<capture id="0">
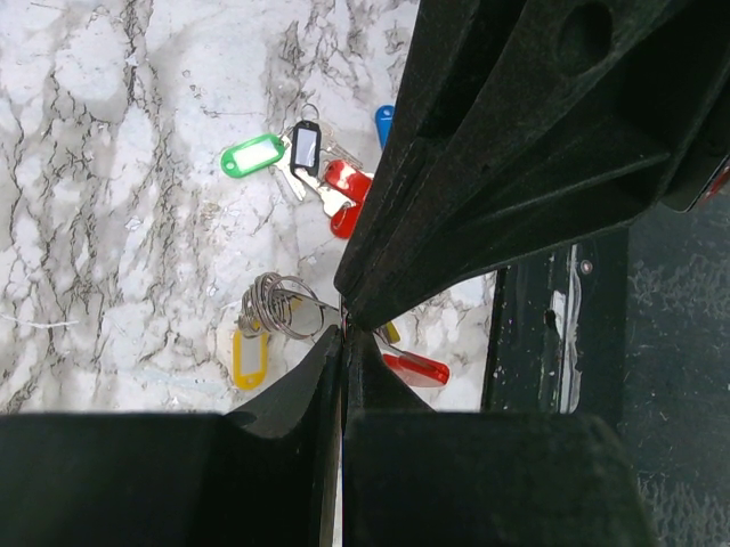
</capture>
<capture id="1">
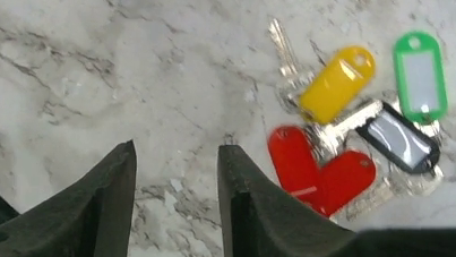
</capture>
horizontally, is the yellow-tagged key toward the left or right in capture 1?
right

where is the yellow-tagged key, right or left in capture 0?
left

